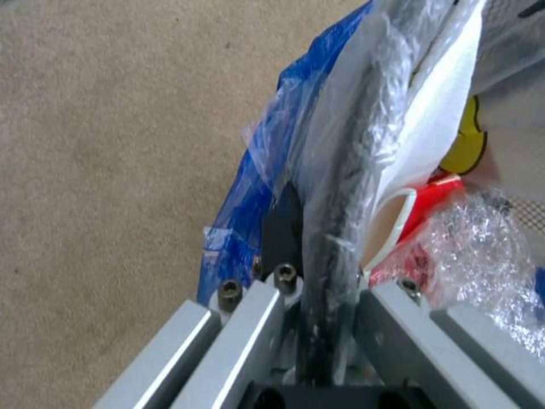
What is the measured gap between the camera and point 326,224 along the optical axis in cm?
8.8

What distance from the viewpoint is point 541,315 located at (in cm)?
19.5

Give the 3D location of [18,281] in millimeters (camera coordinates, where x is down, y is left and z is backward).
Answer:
(64, 273, -295)

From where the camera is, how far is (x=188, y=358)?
0.239 feet

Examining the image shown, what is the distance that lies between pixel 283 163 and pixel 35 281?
1.053 ft

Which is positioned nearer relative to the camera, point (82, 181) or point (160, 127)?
point (82, 181)

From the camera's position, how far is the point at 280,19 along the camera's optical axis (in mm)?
499

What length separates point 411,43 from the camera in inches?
3.28

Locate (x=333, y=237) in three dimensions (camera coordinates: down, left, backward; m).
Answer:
(0.008, -0.019, -0.086)

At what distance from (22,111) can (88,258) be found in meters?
0.153

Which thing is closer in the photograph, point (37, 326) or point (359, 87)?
point (359, 87)

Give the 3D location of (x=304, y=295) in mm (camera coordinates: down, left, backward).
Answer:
(23, -11, -92)

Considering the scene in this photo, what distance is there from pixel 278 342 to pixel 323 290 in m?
0.020

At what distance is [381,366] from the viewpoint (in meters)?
0.085

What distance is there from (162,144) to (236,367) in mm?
357

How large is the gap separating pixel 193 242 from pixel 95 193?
0.127 meters

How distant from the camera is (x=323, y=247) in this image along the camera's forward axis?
88 millimetres

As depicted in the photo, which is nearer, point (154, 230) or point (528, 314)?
point (528, 314)

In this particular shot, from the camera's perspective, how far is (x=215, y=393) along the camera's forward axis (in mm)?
59

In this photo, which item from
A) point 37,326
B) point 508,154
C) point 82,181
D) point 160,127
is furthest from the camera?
point 160,127

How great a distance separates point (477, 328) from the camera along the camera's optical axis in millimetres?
72

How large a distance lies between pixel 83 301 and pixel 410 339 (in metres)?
0.355

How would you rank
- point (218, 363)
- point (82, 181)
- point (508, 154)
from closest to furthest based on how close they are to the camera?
point (218, 363) → point (508, 154) → point (82, 181)
